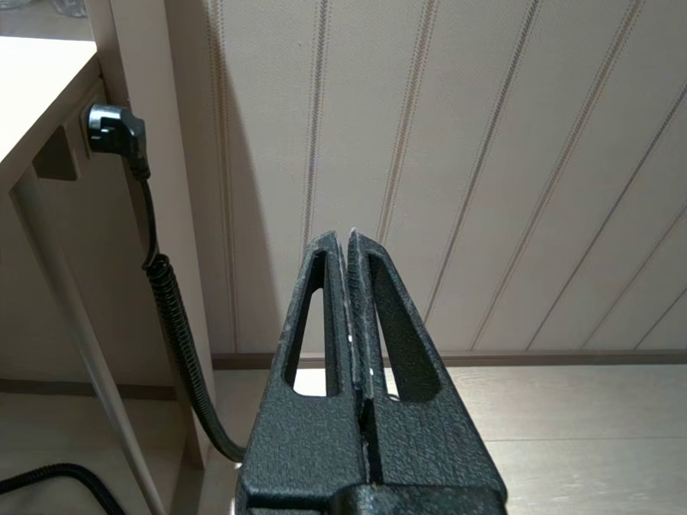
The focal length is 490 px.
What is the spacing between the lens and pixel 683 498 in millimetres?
1004

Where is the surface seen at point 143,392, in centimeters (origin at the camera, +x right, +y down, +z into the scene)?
(-45.0, 30.5, 106.2)

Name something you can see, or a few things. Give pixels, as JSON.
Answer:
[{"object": "coiled black cable", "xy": [170, 301]}]

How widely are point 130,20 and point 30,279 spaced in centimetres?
61.1

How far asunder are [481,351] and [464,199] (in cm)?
44.8

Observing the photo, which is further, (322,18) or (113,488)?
(113,488)

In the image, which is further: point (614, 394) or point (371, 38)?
point (614, 394)

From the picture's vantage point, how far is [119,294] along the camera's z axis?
830mm

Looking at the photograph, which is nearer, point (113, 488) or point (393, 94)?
point (393, 94)

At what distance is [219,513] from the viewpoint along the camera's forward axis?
91.9 centimetres

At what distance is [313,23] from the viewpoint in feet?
1.862

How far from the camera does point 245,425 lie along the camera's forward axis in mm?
1006

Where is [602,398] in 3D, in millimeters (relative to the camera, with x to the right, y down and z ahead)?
(569, 313, 1122)

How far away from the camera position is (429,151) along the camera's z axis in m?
0.710

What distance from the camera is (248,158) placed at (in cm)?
69.1

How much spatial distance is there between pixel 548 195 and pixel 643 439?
2.106ft

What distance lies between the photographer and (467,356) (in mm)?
1099

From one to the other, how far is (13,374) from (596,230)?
119.4 centimetres
